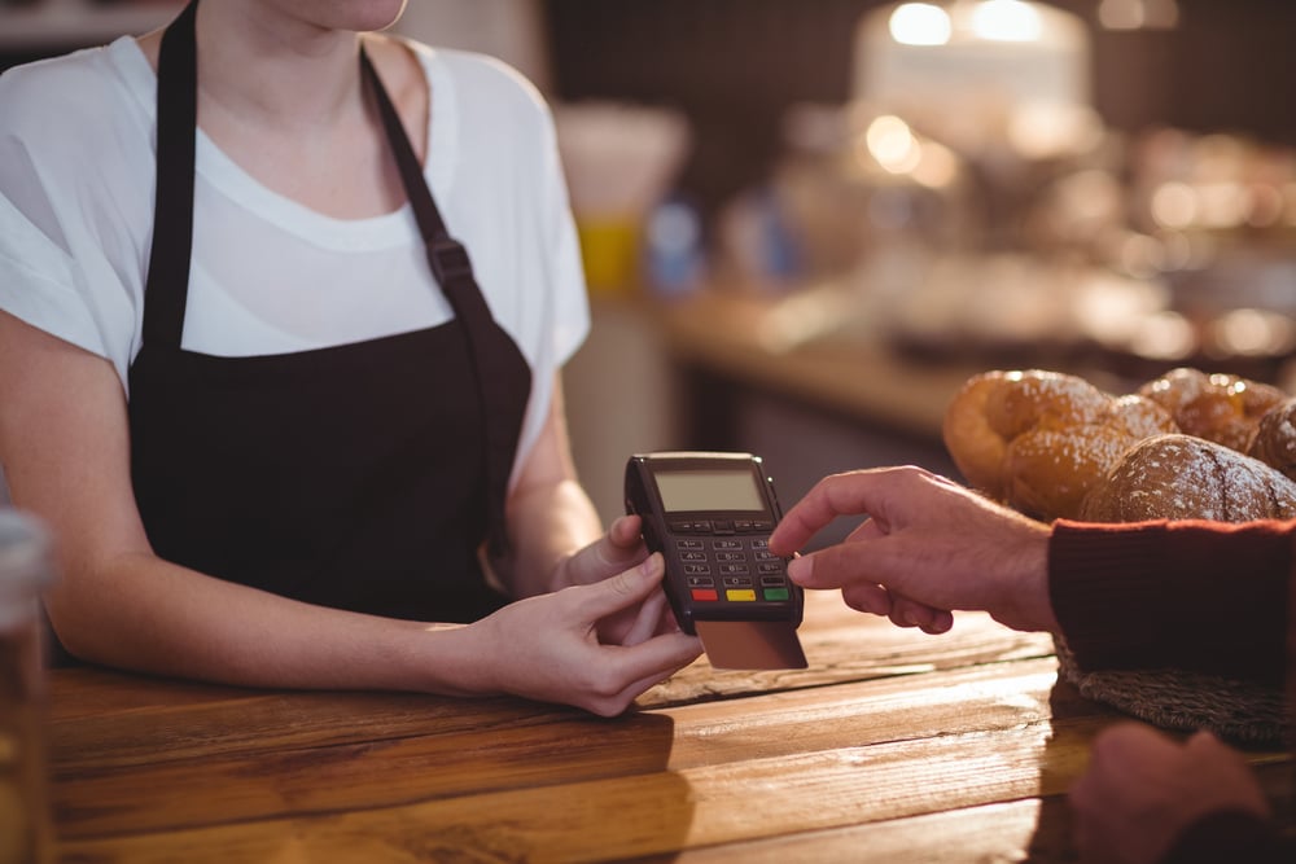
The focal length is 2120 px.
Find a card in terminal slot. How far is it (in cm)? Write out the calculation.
Location: (751, 644)
Edge pixels: (697, 636), (804, 652)
Size in the image = √((804 - 697)² + (652 - 636)²) = 108 px
Physical size ≈ 5.9 cm
Depth = focal length · physical size / size in the image = 2120 · 5.9 / 108 = 115.8 cm
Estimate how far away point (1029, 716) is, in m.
1.19
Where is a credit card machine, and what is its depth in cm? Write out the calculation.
Location: (719, 555)
Edge pixels: (670, 454), (774, 666)
Size in the image = √((774 - 670)² + (666 - 454)²) = 236 px
Physical size ≈ 13.3 cm
Depth = focal length · physical size / size in the image = 2120 · 13.3 / 236 = 119.5 cm
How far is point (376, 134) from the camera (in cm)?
153.9
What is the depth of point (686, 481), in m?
1.24
